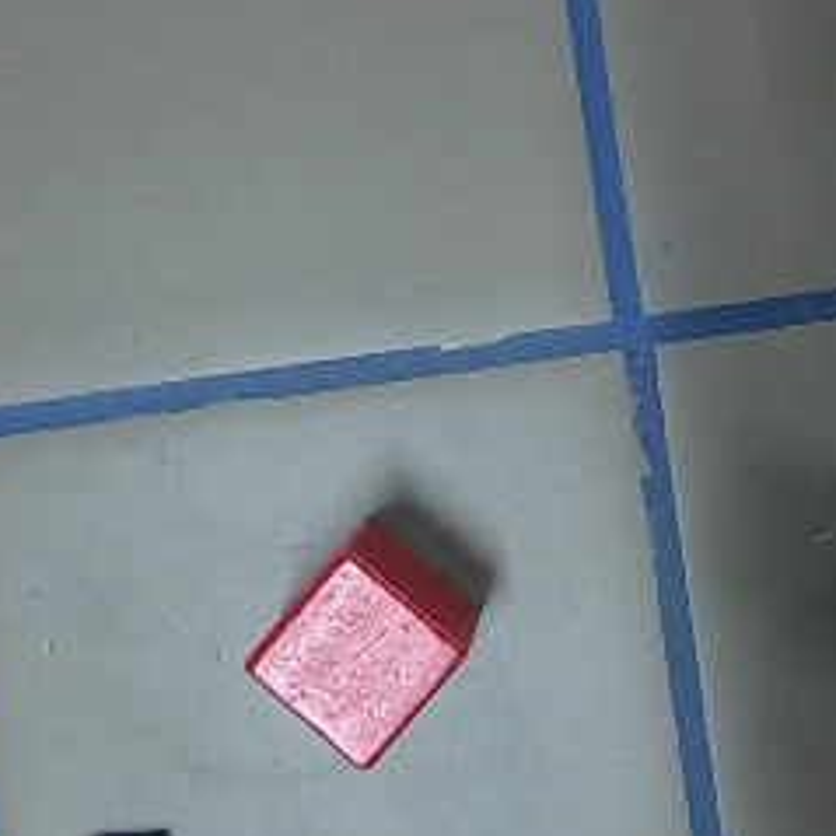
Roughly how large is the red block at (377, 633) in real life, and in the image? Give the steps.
Physical size ≈ 6.0 cm
Endpoints: (304, 721), (430, 570)
Size in pixels = √((430 - 304)² + (721 - 570)²) = 197 px
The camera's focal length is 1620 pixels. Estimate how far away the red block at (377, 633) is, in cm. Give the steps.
Depth = focal length × physical size / size in pixels = 1620 × 6.0 / 197 = 49.3 cm
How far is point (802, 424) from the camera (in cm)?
52.5
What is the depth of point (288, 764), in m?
0.537
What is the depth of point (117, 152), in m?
0.532
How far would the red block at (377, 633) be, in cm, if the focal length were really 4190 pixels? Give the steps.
Depth = focal length × physical size / size in pixels = 4190 × 6.0 / 197 = 127.6 cm
